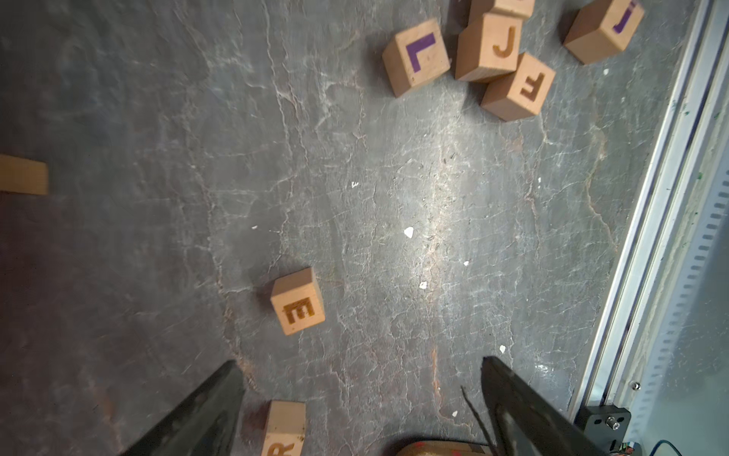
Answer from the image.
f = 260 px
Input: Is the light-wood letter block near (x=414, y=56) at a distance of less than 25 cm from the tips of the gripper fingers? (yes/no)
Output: yes
